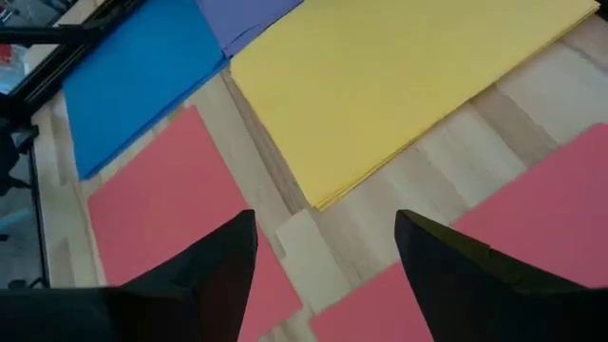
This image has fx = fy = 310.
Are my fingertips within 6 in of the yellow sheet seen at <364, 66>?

nope

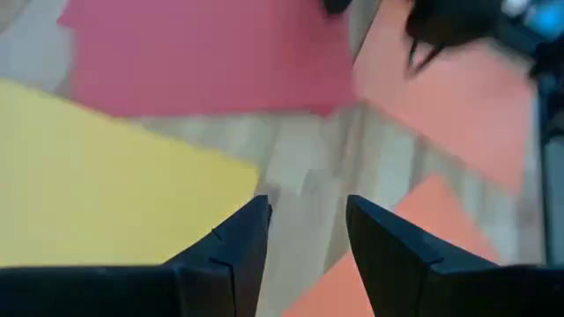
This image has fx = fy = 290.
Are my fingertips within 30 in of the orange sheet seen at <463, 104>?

yep

